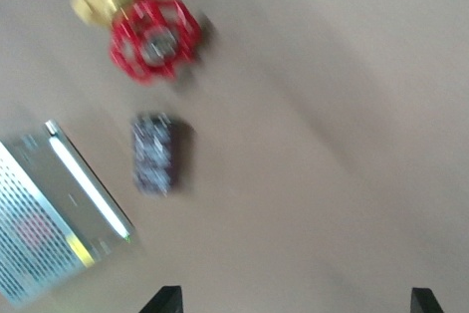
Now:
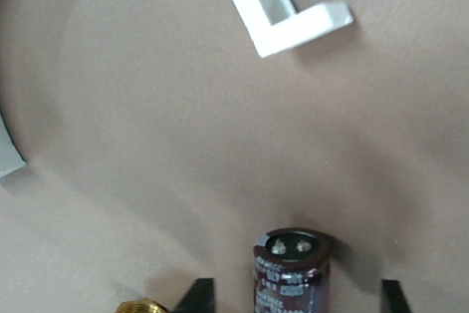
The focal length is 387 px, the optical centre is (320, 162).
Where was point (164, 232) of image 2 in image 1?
out of view
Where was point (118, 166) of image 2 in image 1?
out of view
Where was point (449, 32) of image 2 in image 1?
out of view
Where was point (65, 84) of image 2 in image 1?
out of view
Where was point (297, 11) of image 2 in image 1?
out of view
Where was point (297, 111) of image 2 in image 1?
out of view
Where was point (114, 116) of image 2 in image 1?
out of view
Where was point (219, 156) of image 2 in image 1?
out of view
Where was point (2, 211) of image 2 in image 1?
out of view
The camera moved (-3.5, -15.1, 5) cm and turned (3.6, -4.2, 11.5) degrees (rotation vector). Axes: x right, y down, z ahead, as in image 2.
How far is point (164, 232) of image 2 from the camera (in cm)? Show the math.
In image 1: out of view, so can't triangulate
Estimated depth ≈ 18.2 cm
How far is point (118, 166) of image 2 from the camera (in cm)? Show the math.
In image 1: out of view, so can't triangulate
Estimated depth ≈ 17.6 cm
